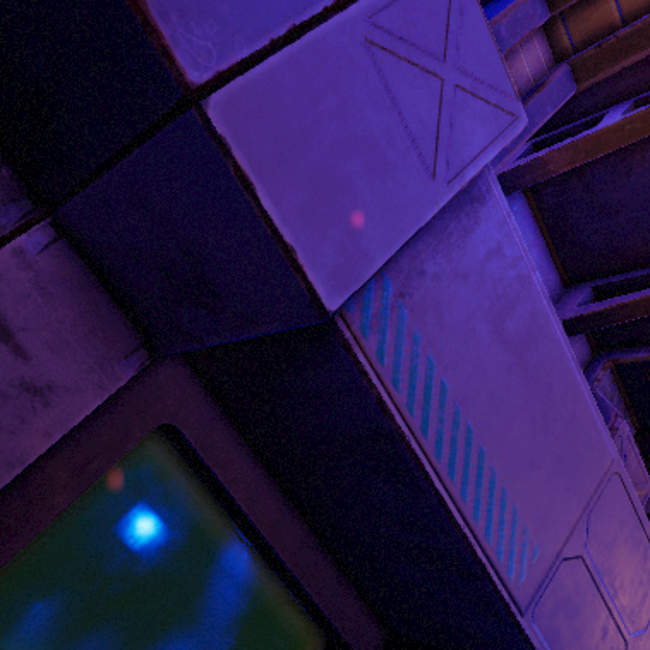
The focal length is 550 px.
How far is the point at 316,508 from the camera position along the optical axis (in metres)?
1.70

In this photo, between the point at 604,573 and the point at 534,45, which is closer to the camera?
the point at 534,45

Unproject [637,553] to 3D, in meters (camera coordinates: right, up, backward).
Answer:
(1.01, -0.76, -1.97)

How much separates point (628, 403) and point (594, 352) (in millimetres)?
275

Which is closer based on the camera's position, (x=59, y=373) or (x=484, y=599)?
(x=59, y=373)

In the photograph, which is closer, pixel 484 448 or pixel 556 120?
pixel 484 448

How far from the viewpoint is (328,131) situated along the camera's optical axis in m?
1.00

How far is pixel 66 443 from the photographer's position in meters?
1.32

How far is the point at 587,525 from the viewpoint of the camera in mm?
1780

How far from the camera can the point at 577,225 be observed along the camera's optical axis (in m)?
2.38

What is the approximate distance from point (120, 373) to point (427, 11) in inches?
41.0

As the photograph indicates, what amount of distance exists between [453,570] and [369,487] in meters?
0.33

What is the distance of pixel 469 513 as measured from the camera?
1445mm

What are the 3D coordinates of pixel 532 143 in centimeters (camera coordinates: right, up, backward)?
(77, 69, -221)

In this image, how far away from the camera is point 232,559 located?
71.6 inches

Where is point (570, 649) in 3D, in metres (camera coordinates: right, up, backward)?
(0.71, -0.96, -1.73)

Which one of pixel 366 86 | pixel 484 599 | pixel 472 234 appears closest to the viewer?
pixel 366 86

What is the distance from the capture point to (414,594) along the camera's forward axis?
1739 millimetres

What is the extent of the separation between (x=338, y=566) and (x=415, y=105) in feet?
4.81

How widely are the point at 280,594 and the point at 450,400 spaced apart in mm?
1052

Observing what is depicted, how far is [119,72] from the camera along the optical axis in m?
0.86

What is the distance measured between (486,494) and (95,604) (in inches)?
45.5

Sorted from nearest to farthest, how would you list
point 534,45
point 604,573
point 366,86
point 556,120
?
point 366,86 < point 534,45 < point 604,573 < point 556,120
